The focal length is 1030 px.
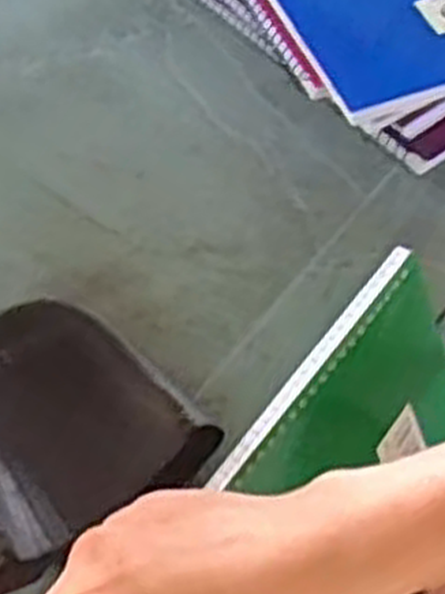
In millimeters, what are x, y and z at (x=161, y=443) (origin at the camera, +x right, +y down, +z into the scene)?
(-22, 53, 392)

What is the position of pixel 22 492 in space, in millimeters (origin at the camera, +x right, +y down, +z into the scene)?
(-73, 71, 396)

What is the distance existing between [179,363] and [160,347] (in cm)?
1.2

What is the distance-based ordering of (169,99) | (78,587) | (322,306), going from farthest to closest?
1. (169,99)
2. (322,306)
3. (78,587)

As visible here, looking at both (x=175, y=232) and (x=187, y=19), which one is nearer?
(x=175, y=232)

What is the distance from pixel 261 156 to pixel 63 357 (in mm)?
153

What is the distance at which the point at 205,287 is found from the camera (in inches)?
18.53

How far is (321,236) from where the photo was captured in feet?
1.588

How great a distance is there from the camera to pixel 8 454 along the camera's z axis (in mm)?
404

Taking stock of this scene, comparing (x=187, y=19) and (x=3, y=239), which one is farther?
(x=187, y=19)

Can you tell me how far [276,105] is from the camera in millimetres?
529

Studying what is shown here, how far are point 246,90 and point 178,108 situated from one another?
0.122 feet

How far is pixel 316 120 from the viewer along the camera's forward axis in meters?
0.517

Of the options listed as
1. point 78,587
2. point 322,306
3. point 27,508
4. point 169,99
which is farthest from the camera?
point 169,99

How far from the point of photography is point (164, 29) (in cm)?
56.9

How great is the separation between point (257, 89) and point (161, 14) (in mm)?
84

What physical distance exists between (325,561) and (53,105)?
0.317 meters

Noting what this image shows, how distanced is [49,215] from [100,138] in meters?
0.053

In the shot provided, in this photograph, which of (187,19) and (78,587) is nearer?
(78,587)

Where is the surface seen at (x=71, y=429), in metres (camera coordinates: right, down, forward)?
(-0.057, 0.050, 0.406)

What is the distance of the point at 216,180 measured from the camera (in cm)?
50.2

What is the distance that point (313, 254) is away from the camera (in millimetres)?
479

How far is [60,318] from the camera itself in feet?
1.414
